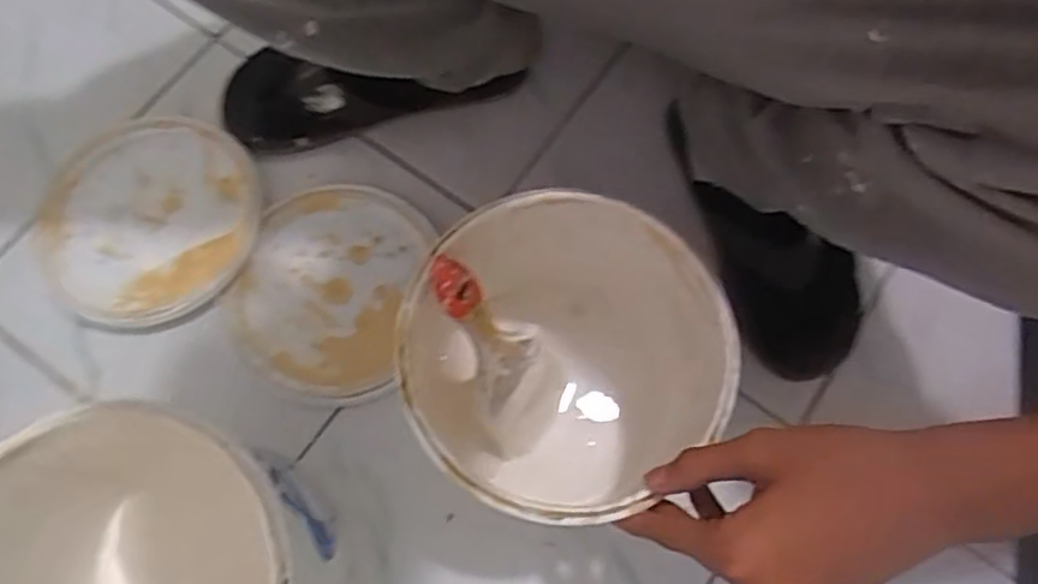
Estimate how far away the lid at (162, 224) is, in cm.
60.5
